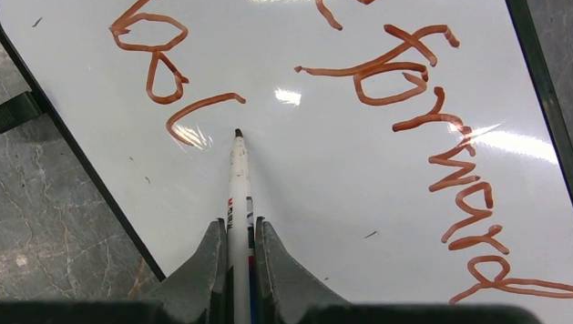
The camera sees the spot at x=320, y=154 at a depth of 18.1 cm.
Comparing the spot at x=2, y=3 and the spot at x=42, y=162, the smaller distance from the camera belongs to the spot at x=2, y=3.
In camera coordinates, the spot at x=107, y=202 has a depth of 21.2 cm.
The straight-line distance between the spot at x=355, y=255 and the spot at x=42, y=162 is 18.3 cm.
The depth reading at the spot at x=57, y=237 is 22.0 cm.
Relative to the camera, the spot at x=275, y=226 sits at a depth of 19.8 cm.
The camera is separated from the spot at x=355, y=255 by 19.7 cm.
